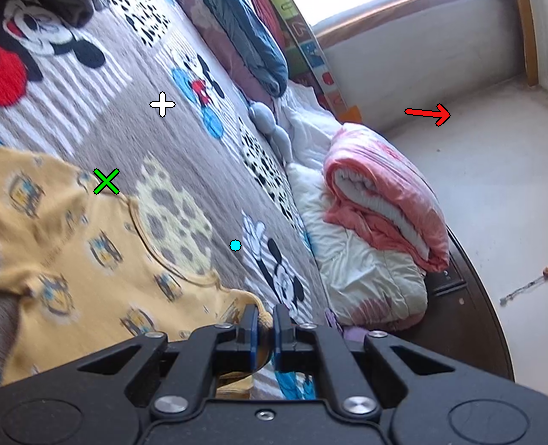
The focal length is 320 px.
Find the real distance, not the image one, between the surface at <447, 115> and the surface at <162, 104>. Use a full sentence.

As the crow flies, the surface at <447, 115> to the surface at <162, 104> is 2.004 meters.

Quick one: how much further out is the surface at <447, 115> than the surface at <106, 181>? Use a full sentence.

The front-to-back separation from the surface at <106, 181> back to the surface at <447, 115> is 1.559 meters.

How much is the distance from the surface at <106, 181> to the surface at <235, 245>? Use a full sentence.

The segment joining the surface at <106, 181> and the surface at <235, 245> has a length of 0.250 meters.

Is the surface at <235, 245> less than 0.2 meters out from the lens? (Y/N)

N

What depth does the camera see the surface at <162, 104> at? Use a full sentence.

The estimated depth of the surface at <162, 104> from the camera is 0.450 meters.

